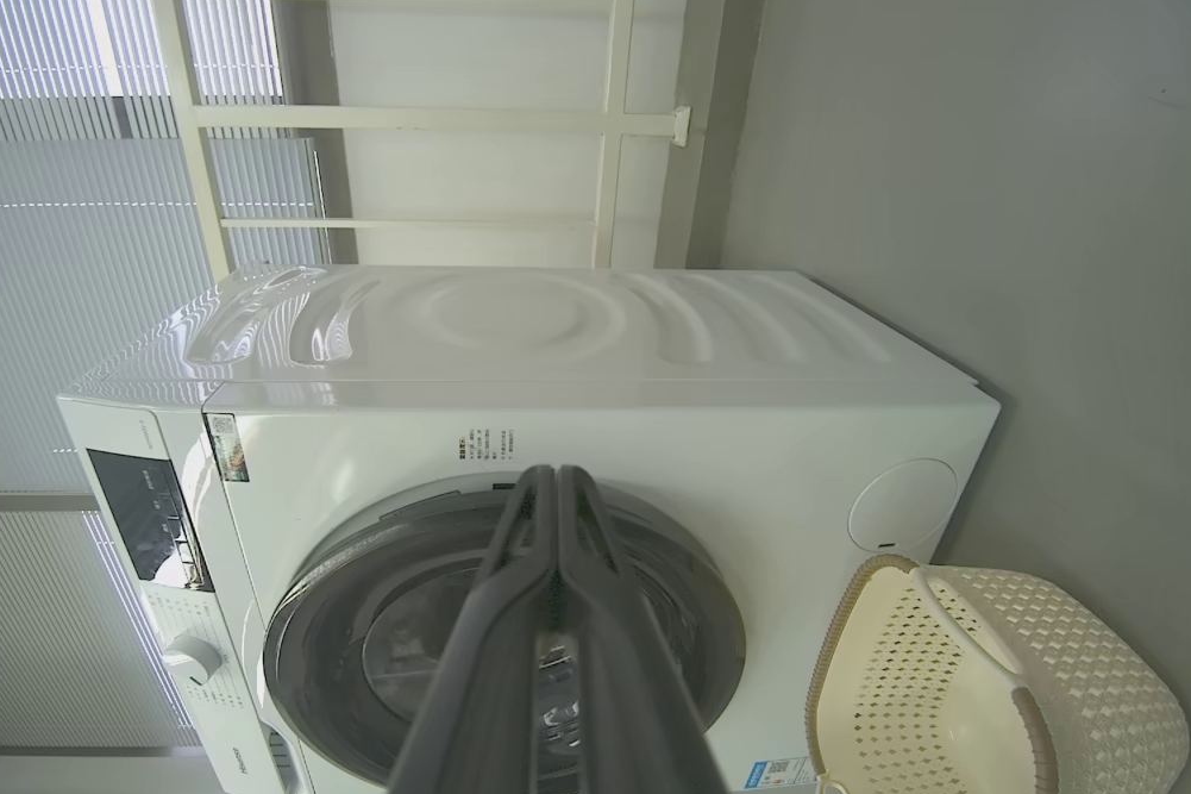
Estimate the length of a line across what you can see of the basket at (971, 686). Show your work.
Real size ≈ 26.9 cm
Edges: (812, 686), (1165, 686)
Size in pixels = 1165 - 812 = 353 px
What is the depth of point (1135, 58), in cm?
38.3
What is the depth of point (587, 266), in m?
1.223
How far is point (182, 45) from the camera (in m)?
0.937
